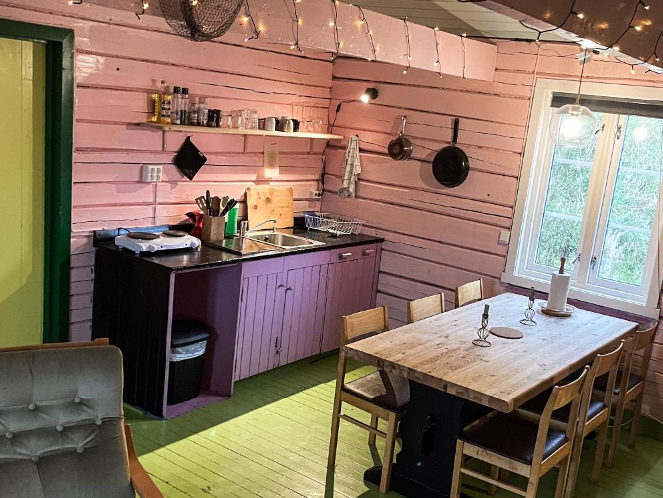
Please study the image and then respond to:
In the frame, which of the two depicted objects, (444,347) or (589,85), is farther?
(589,85)

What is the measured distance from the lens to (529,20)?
243 cm

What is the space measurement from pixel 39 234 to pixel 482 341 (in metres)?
2.49

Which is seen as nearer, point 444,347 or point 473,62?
point 444,347

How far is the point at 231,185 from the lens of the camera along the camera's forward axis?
545 cm

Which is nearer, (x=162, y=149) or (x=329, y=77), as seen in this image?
(x=162, y=149)

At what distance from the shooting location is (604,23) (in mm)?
2715

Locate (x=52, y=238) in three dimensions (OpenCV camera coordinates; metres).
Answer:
(-1.53, -0.06, 4.38)

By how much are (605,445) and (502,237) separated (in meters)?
1.62

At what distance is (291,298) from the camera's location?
205 inches

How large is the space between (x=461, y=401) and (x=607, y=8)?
1811mm

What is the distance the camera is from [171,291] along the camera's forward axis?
4.29m

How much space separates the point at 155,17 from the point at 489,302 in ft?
8.52

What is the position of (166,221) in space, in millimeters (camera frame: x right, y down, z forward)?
(-1053, -172, 5042)

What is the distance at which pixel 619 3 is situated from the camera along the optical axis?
8.99 ft

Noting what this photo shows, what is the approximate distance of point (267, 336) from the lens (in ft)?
16.8

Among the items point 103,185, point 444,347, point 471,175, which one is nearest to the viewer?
point 444,347

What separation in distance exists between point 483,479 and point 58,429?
1.81m

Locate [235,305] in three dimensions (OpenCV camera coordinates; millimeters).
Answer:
(-586, 351, 4778)

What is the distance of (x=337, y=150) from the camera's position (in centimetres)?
618

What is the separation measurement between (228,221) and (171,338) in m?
1.17

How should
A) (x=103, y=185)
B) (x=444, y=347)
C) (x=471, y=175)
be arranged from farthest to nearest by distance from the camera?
(x=471, y=175) > (x=103, y=185) > (x=444, y=347)

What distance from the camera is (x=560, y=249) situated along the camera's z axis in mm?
5258
